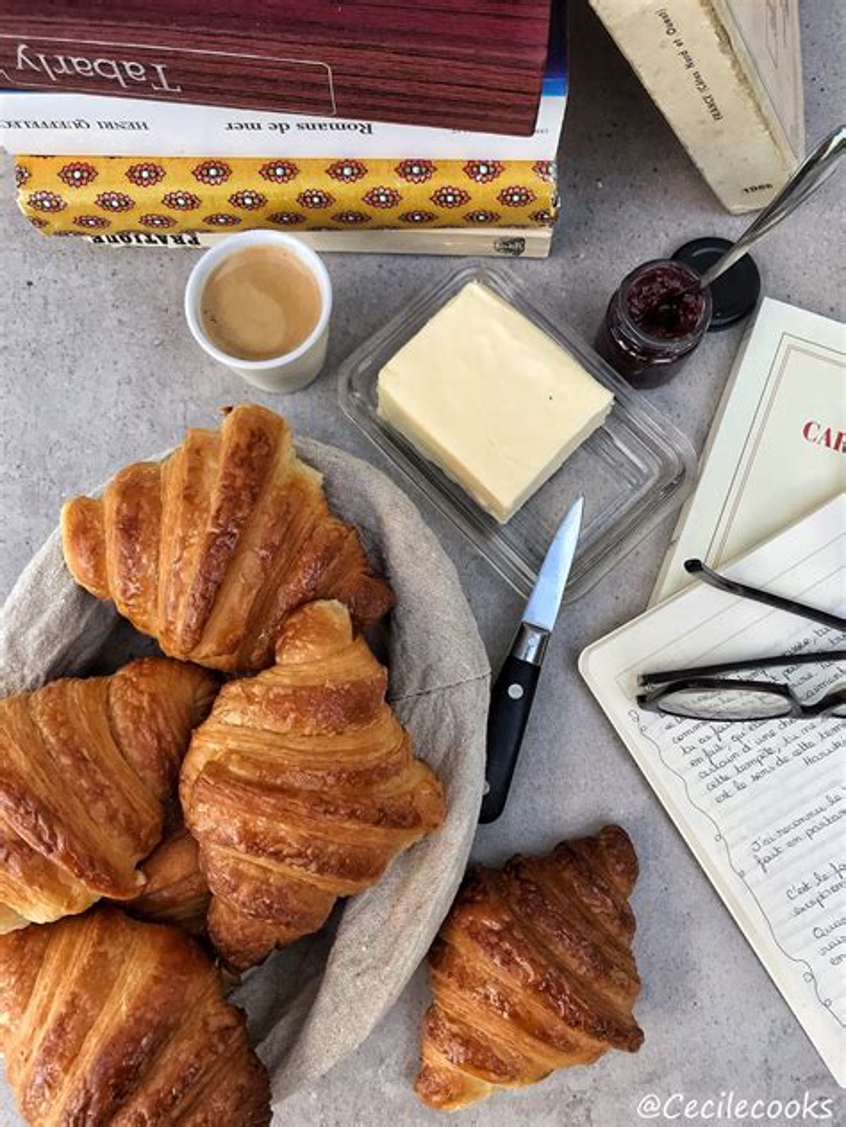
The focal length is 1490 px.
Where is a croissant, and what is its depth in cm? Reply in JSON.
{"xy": [302, 787], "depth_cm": 55.2}
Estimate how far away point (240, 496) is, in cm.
56.4
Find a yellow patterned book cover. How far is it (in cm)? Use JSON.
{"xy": [279, 195], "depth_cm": 64.1}
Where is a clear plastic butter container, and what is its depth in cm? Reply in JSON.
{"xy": [597, 469], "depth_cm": 67.4}
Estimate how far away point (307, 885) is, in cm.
56.1
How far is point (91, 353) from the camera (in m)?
0.688
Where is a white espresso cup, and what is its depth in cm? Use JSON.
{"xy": [272, 366], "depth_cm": 61.8}
